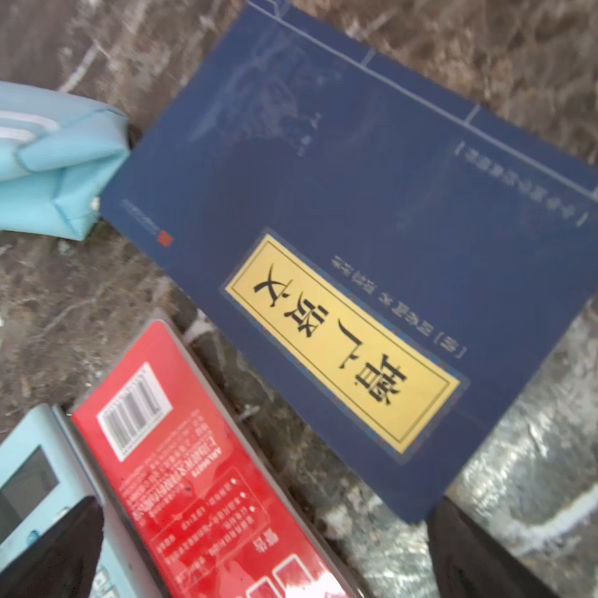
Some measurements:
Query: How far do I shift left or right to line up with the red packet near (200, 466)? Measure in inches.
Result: Left 1.0 in.
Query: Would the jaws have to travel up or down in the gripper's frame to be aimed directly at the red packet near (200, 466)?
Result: Down.
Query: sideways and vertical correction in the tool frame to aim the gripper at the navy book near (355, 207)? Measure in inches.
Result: Right 1.6 in / up 2.2 in.
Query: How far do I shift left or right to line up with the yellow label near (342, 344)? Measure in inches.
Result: Right 1.3 in.
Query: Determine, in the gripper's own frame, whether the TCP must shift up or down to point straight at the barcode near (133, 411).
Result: Down.
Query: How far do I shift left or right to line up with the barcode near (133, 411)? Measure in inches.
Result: Left 2.5 in.
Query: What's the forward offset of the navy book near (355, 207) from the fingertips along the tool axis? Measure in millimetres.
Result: Around 78 mm.
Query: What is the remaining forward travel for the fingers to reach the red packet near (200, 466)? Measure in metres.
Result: Around 0.043 m.
